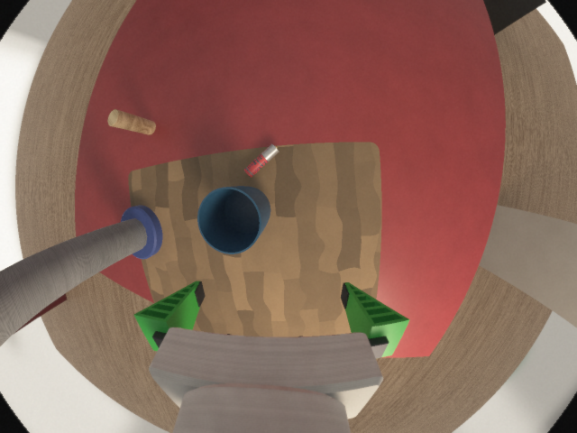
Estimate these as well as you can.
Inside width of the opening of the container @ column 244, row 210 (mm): 65
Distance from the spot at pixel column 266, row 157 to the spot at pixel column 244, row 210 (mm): 76
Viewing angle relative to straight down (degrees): 10
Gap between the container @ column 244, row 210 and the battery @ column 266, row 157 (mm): 12
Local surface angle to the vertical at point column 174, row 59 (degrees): 90
